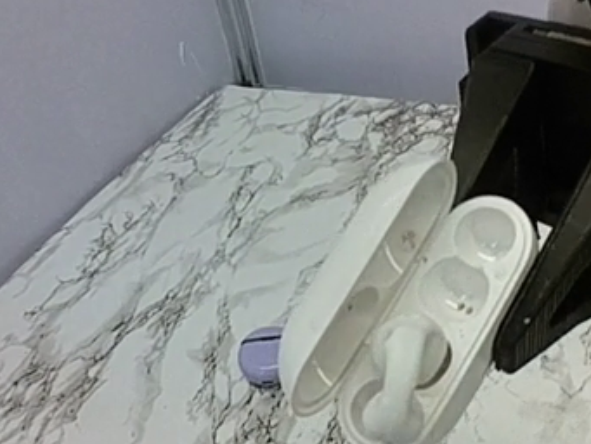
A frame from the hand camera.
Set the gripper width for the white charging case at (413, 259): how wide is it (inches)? 1.7 in
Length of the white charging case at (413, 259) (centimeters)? 6.2 cm
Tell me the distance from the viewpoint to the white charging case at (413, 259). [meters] 0.133 m
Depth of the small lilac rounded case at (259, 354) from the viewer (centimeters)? 42.7 cm
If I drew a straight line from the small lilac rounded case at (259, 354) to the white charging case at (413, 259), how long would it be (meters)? 0.327 m
